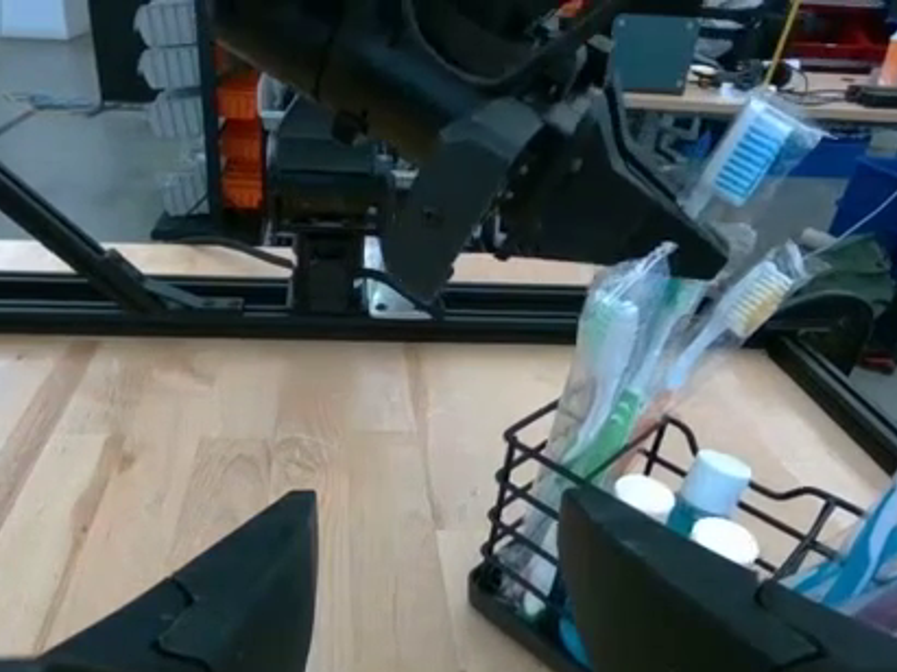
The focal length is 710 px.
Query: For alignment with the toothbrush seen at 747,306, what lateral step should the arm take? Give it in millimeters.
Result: 140mm to the right.
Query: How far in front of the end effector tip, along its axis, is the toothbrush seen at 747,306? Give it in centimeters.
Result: 18.0cm.
